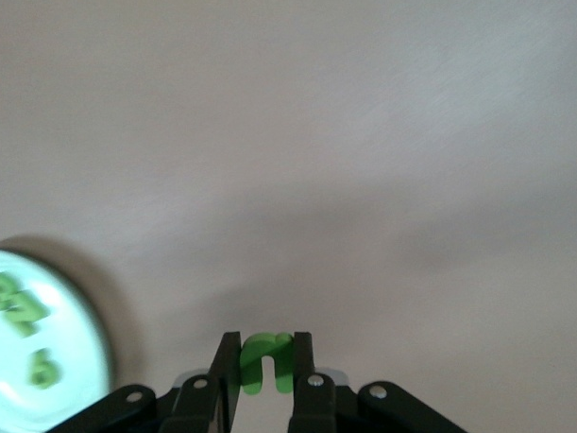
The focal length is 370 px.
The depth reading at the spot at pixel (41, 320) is 31.2 cm.
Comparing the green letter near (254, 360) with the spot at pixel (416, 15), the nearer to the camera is the green letter near (254, 360).
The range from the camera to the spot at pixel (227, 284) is 28.1 cm.
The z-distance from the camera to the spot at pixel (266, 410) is 29.2 cm.
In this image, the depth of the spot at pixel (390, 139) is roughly 24.4 cm.
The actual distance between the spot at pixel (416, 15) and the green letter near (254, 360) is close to 22.4 cm.
